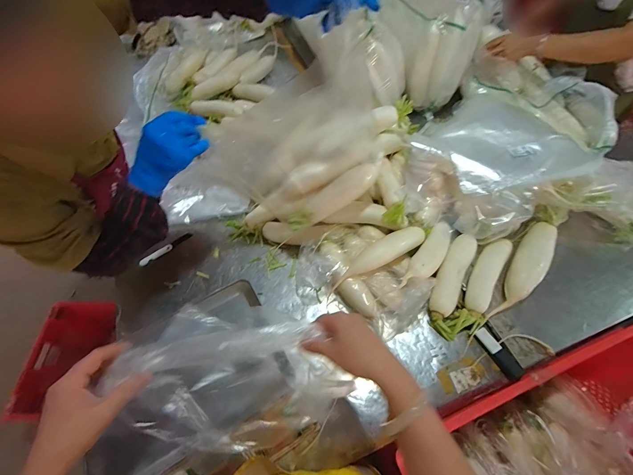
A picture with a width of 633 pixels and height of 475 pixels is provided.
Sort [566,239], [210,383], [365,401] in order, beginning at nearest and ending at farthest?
[210,383], [365,401], [566,239]

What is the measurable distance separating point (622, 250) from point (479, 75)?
2.183 feet

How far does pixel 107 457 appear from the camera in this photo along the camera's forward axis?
1.514 feet

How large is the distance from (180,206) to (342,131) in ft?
1.71

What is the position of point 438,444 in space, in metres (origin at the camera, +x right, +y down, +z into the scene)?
(0.120, 0.204, 0.284)

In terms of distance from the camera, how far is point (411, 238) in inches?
26.81

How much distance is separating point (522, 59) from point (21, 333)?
278.7cm

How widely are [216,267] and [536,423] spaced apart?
2.939 ft

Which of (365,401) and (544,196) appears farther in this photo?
(544,196)

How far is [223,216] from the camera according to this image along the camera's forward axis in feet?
2.76

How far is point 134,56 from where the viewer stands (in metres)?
1.40

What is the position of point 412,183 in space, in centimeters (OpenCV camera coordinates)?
(25.0, -14.0, 75.1)

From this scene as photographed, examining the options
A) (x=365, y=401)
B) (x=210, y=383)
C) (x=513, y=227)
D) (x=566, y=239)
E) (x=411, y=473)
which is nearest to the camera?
(x=411, y=473)

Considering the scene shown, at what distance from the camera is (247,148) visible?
2.891ft

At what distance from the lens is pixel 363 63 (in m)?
0.85

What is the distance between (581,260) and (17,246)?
1.19 metres

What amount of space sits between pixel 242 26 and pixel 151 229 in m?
1.25

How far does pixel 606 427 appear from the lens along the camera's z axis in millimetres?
651

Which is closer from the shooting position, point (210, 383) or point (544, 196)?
point (210, 383)

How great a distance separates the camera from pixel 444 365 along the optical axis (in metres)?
0.62

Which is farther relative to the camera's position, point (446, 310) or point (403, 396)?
point (446, 310)

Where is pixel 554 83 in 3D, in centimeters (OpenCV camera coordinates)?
(71.9, -46.5, 87.2)

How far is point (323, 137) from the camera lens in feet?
2.71
